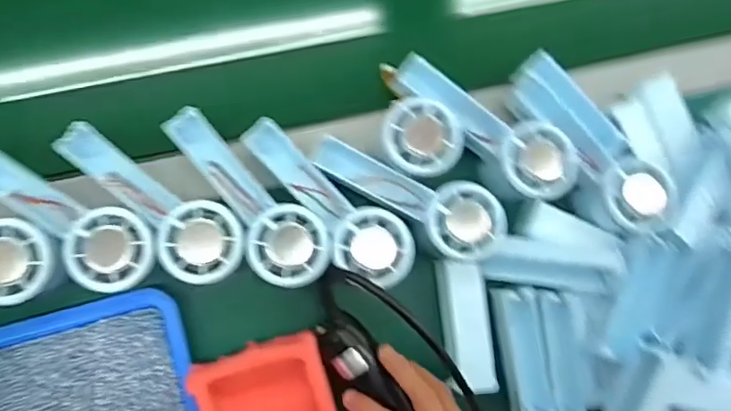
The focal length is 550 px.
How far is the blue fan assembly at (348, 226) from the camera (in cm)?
39.8
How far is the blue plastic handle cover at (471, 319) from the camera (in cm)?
43.2
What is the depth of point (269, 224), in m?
0.382
